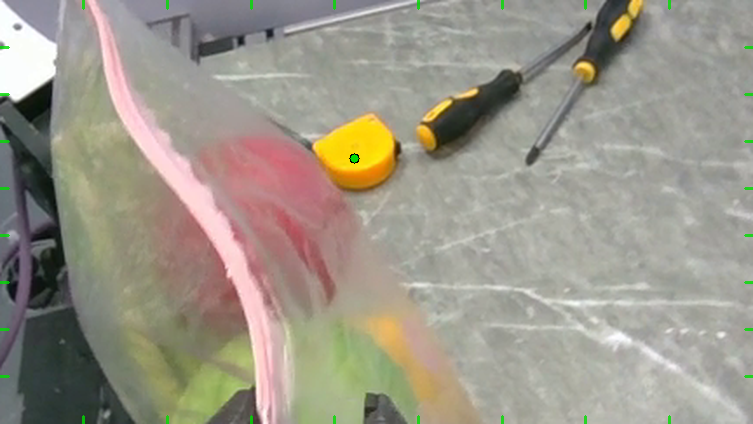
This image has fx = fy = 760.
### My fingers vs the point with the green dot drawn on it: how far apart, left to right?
16 mm to the right

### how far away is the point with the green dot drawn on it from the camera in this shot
572 mm

